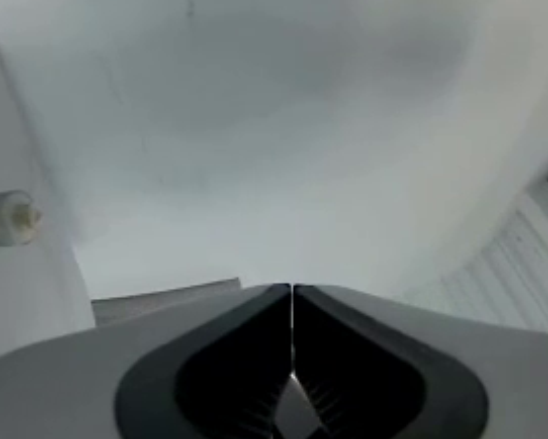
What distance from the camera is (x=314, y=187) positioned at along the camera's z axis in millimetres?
773

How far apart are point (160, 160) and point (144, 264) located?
446 millimetres

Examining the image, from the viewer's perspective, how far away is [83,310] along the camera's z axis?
1.818 ft

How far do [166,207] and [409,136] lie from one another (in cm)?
61.7

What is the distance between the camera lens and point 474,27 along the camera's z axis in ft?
1.488

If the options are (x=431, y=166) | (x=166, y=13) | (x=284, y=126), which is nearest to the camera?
(x=166, y=13)

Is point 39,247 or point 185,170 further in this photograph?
point 185,170

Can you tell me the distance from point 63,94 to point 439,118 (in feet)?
2.643

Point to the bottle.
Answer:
(5,217)

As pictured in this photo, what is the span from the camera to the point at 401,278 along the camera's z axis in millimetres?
1732

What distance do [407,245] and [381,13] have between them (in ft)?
3.623

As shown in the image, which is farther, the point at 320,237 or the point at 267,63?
the point at 320,237

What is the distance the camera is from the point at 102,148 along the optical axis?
1.746ft

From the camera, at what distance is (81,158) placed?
0.540m

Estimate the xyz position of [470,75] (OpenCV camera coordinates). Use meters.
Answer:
(0.458, -0.312, 0.564)

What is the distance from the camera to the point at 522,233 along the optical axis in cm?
149.4

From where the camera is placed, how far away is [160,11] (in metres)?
0.349

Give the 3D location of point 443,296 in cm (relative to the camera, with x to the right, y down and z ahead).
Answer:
(147.1, 74.2, 253.2)
